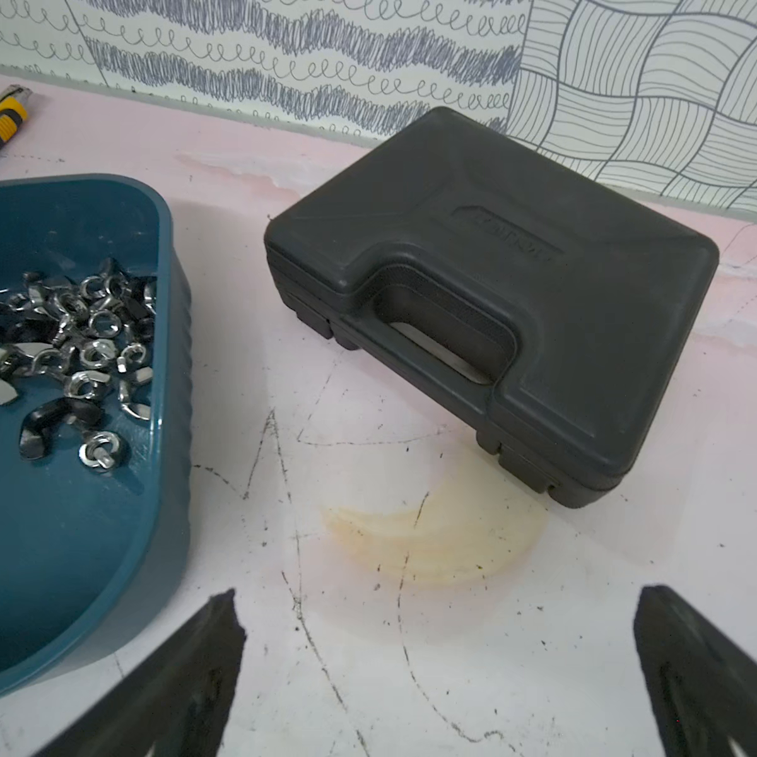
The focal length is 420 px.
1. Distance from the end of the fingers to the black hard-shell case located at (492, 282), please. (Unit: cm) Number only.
17.0
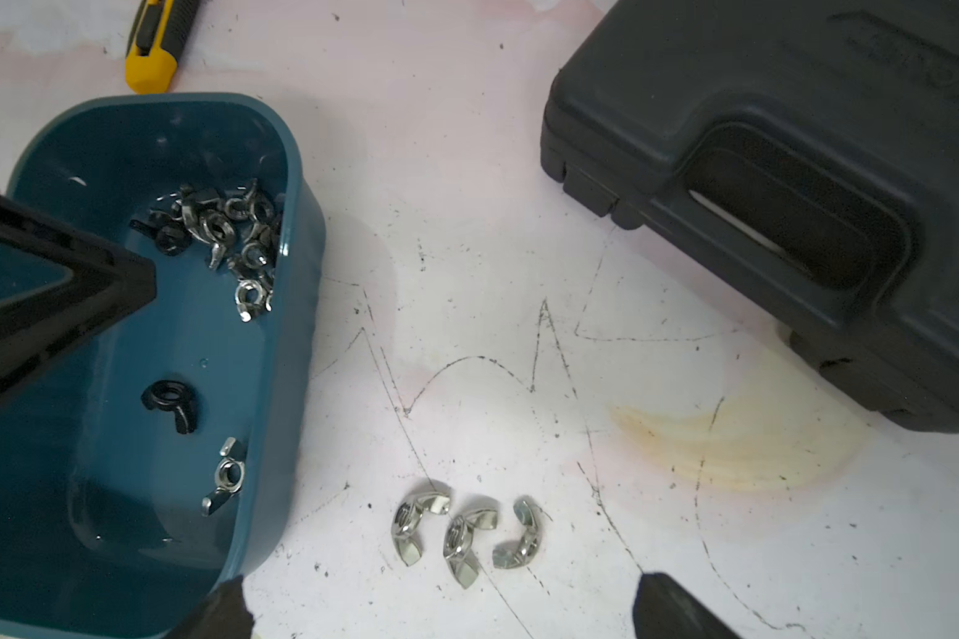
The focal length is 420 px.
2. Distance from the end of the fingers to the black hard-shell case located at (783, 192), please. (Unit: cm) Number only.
22.5
